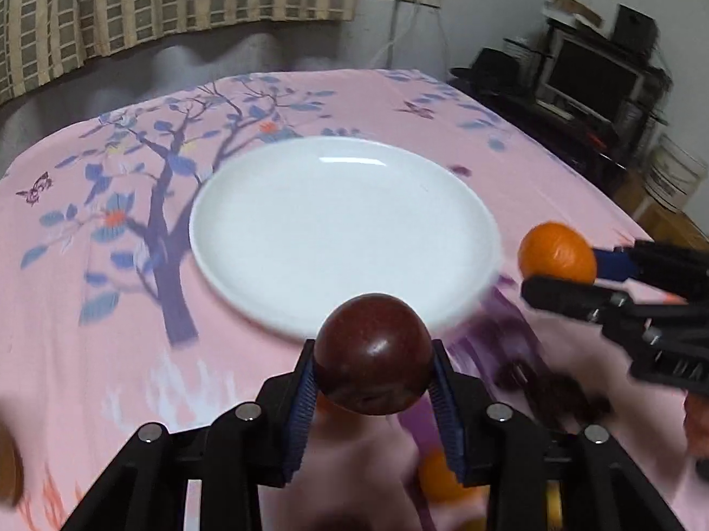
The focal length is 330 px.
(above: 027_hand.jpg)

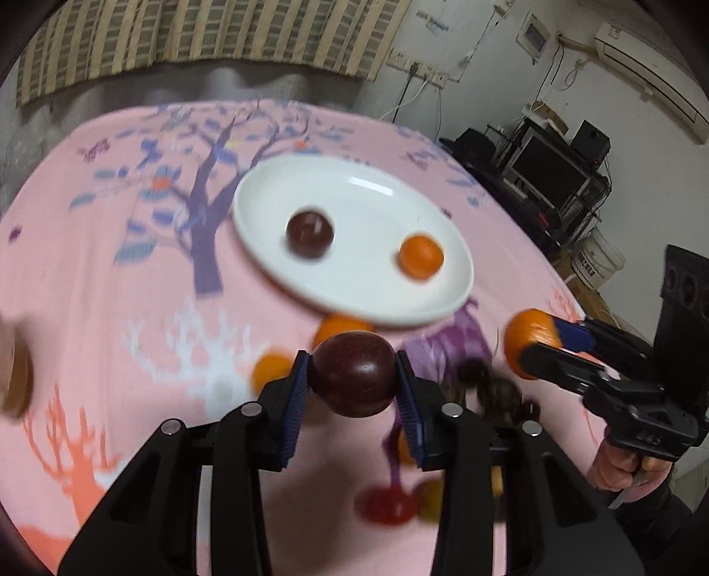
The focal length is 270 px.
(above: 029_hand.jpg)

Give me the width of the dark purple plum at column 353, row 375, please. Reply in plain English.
Looks like 3.7 centimetres.
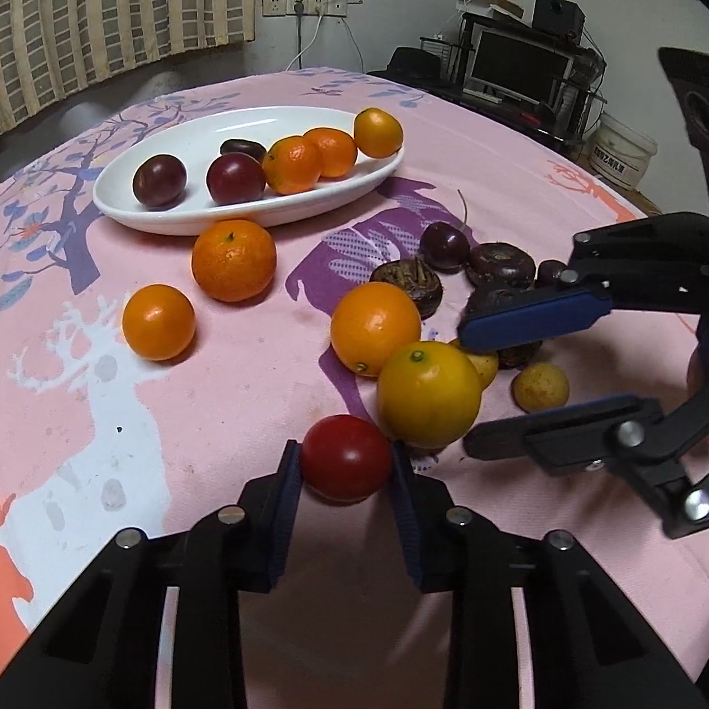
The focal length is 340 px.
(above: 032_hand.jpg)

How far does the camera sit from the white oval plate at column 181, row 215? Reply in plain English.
The depth is 15.4 centimetres.
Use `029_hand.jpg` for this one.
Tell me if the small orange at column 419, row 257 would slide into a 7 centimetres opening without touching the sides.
Yep
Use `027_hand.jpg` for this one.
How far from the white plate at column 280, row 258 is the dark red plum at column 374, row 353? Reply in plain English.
approx 18.0 centimetres
